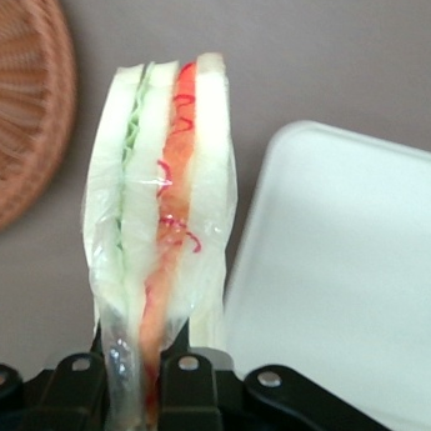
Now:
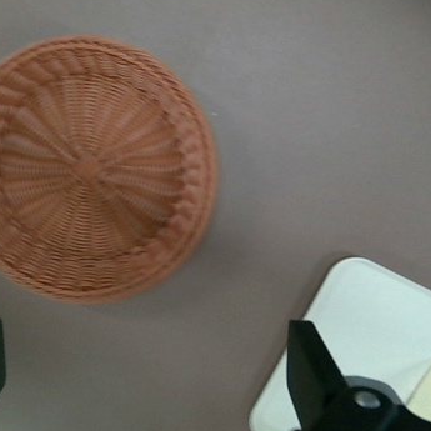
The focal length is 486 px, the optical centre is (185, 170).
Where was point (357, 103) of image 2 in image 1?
out of view
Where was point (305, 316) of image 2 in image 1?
[251, 219]
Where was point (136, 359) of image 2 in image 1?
[51, 313]
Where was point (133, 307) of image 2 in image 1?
[31, 249]
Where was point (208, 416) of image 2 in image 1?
hidden
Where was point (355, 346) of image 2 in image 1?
[328, 247]
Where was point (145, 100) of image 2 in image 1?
out of view
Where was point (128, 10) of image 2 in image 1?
out of view
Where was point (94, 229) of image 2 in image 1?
out of view
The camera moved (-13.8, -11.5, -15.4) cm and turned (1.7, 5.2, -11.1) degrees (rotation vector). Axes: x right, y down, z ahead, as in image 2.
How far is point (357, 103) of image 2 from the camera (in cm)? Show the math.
Match in image 1: out of view, so can't triangulate
Depth ≈ 56.5 cm
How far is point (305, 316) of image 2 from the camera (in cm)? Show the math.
Match in image 1: (251, 219)
Lens distortion: small
Corrected for the turn = (251, 219) rotated by (-1.7, -5.2, 11.1) degrees = (195, 241)
Parallax in x = 195 - 305 = -110 px
Pixels from centre = 195 - 185 = 10 px
Depth = (focal length · move right - pixels from centre · move ahead) / parallax = (486 · (-13.8) - 10 · (-15.4)) / (-110) = (-6706.8 - (-154)) / (-110) = -6552.8 / (-110) = 59.6 cm
